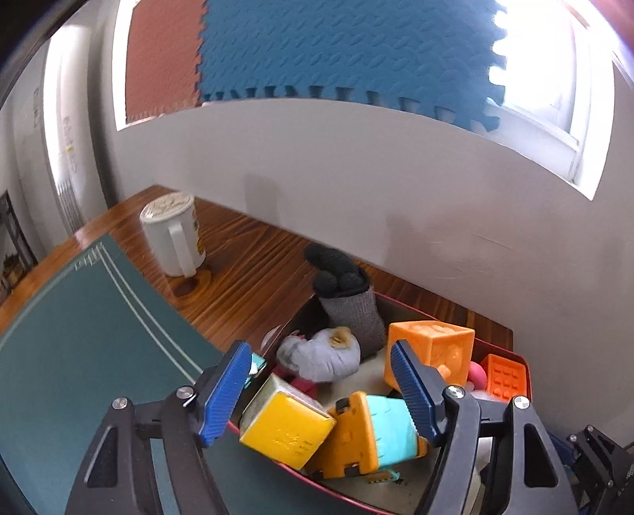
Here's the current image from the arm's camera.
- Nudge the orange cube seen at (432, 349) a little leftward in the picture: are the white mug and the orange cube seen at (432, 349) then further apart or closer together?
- Closer together.
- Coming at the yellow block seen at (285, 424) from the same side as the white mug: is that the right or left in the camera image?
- Left.
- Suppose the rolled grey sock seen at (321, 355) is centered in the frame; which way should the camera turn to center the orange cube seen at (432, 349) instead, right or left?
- Right.
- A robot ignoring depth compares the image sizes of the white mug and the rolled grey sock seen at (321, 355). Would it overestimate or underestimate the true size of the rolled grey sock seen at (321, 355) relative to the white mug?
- Overestimate.
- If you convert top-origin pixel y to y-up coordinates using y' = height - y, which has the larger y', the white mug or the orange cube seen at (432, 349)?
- The white mug.
